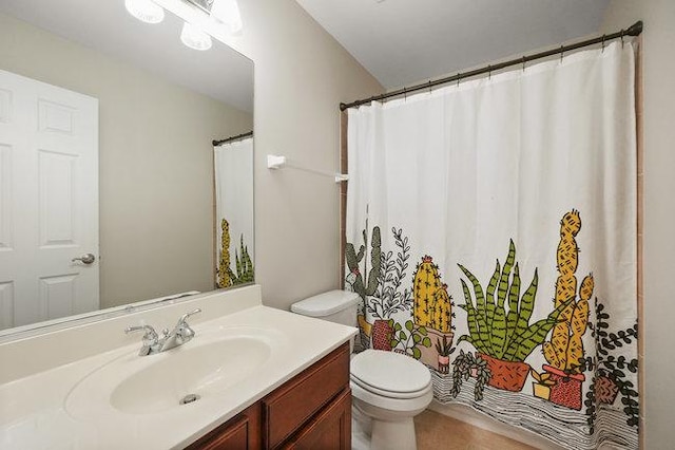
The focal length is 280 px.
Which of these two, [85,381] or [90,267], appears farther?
[90,267]

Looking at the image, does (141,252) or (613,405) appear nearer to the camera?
(141,252)

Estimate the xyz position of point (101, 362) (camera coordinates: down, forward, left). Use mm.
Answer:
(392, 797, 672)

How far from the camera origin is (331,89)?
6.14 feet

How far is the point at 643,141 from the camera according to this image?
1.20 metres

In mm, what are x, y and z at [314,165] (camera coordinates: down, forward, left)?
(-370, 1734, 141)

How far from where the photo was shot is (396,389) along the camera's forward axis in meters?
1.24

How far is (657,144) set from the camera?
1.13 m

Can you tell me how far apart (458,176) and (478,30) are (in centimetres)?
102

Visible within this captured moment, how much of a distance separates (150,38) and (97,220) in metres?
0.67

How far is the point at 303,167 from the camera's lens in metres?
1.54

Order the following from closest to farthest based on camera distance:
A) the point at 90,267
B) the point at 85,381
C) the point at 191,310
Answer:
the point at 85,381, the point at 90,267, the point at 191,310

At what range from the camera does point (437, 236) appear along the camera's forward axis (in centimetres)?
163

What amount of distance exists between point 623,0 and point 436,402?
2.38 metres

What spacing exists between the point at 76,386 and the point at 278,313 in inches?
26.3

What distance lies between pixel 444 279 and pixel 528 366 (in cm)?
57

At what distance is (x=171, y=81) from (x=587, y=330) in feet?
6.79

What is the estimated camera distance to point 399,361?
4.79 ft

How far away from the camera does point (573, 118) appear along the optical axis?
132 centimetres

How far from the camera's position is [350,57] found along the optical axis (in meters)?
2.06

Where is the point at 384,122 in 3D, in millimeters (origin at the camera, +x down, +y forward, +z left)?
(-665, 1809, -304)

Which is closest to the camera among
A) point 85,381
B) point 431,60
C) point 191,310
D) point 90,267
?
point 85,381

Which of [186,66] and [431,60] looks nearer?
[186,66]
